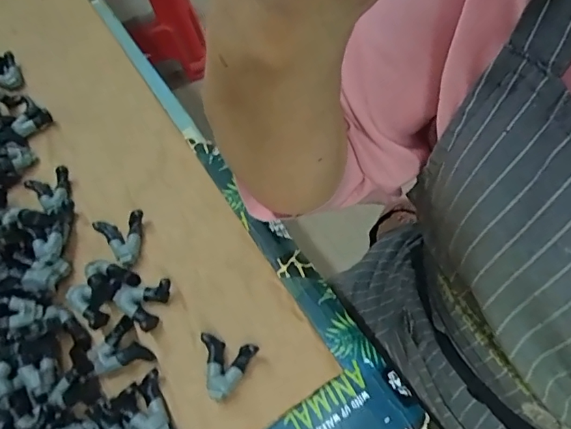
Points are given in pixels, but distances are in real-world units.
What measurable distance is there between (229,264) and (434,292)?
0.151m

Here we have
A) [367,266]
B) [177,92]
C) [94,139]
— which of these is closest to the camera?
[94,139]

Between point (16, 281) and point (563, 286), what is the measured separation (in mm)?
345

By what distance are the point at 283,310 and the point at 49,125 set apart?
288 mm

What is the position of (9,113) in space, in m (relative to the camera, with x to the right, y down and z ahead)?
(-0.273, -0.100, 0.475)

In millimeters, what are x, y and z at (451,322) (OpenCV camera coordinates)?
(112, 73, 325)

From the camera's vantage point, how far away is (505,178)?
0.214m

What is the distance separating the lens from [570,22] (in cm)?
18.2

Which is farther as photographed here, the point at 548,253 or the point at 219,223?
the point at 219,223

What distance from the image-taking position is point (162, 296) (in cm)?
34.9

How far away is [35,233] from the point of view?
1.228 feet

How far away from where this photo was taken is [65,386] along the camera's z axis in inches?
12.83

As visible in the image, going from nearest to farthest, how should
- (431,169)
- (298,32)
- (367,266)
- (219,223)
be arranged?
1. (298,32)
2. (431,169)
3. (219,223)
4. (367,266)

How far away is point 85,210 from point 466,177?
30.5 cm

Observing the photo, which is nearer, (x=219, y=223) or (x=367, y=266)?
(x=219, y=223)

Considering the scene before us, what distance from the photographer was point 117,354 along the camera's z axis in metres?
0.328

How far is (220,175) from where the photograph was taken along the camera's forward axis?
404mm

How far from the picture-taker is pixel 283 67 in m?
0.146

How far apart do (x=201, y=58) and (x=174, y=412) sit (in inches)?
49.39

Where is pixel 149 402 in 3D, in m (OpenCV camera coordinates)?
(-0.090, 0.124, 0.316)

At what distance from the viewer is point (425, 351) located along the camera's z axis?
1.236ft

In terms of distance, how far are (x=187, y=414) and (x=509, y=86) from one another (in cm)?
27.0

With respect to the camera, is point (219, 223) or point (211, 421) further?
point (219, 223)
